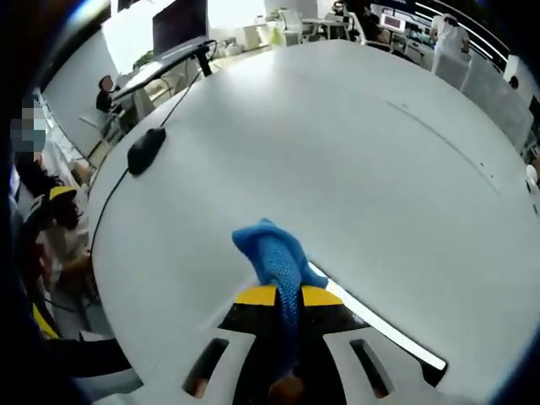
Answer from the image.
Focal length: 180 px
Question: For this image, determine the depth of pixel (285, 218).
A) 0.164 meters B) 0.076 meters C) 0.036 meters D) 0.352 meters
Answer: A

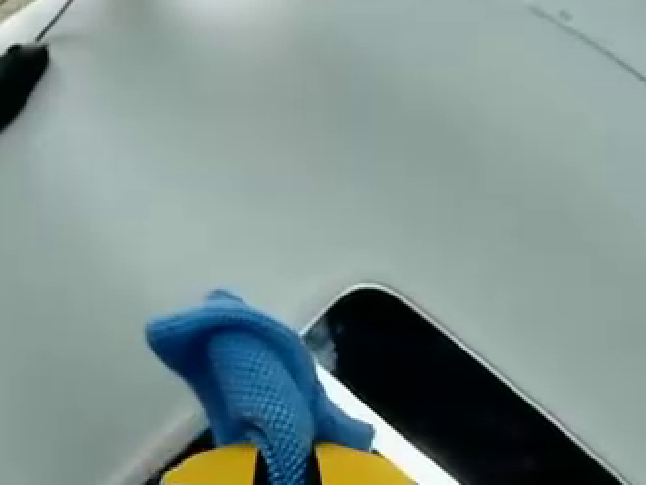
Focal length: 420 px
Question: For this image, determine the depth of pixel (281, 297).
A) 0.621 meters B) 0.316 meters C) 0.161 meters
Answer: C

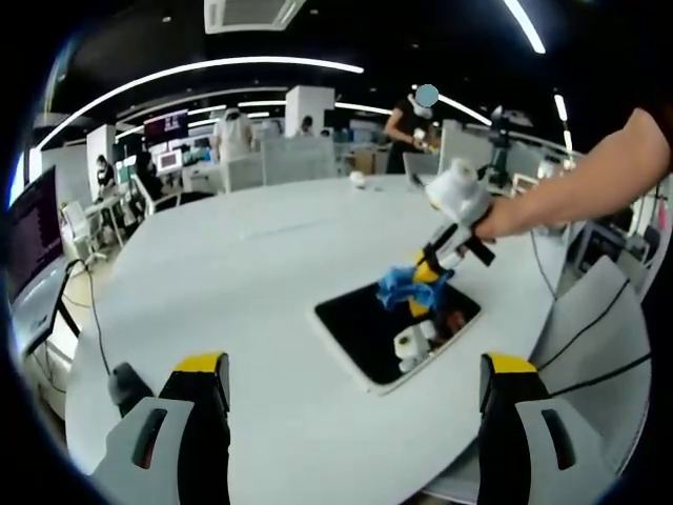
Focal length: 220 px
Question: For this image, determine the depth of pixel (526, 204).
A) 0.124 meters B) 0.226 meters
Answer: B

